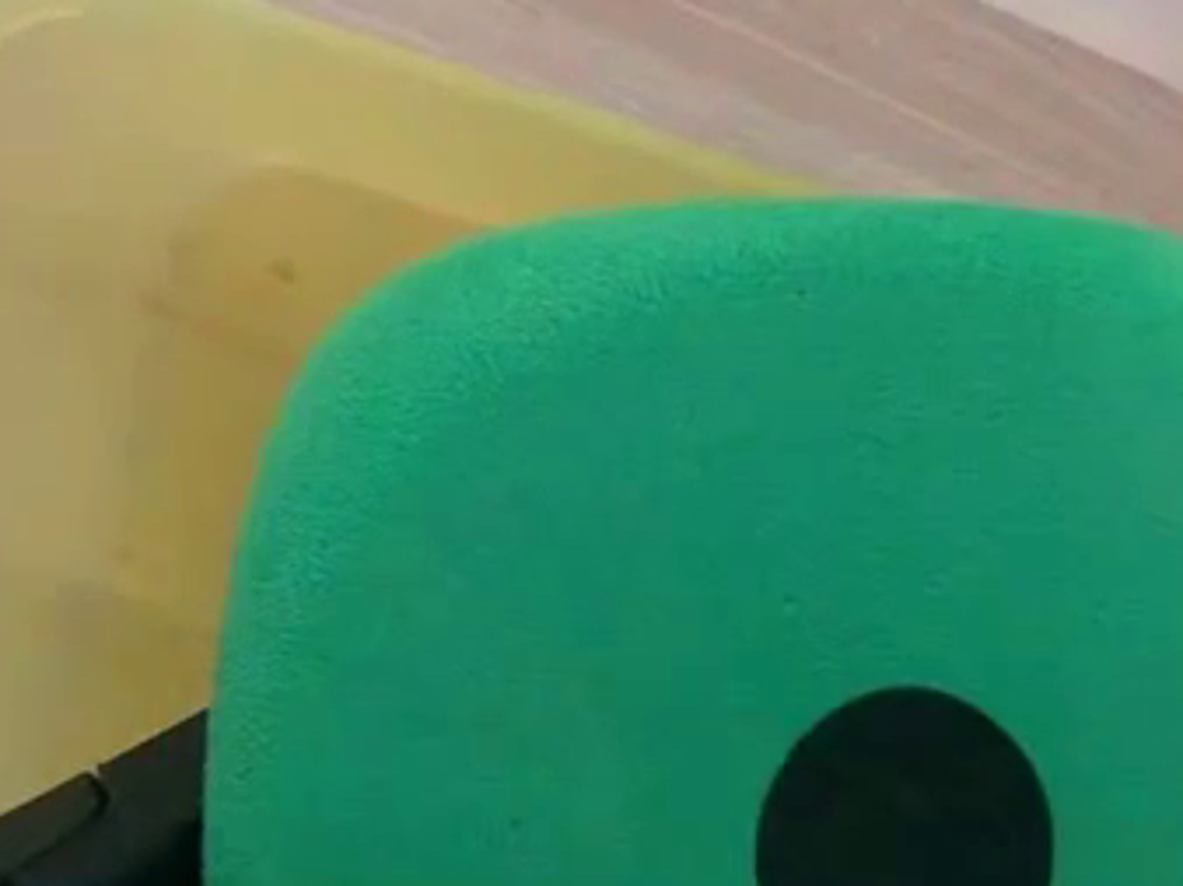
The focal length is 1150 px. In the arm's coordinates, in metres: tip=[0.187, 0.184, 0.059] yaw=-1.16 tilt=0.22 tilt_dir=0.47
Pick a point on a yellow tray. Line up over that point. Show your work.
Yellow tray: at (103, 166)
Where the gripper would land: (835, 684)
Gap right in the image ≈ -0.105 m
Gap up in the image ≈ 0.057 m
Image right, in the arm's axes = (cos(yaw), sin(yaw)) = (cos(-1.16), sin(-1.16)) = (0.399, -0.917)
Image up, in the arm's axes = (-sin(yaw), cos(yaw)) = (0.917, 0.399)
Move = gap right · image right + gap up · image up = -0.105 · (0.399, -0.917) + 0.057 · (0.917, 0.399) = (0.010, 0.119) m
New position = tip + move = (0.187, 0.184) + (0.010, 0.119) = (0.197, 0.303) m
Length of the move = √(0.010² + 0.119²) = 0.119 m
Lined up before the move (within 0.02 m)? 0.119 ≥ 0.02, so no
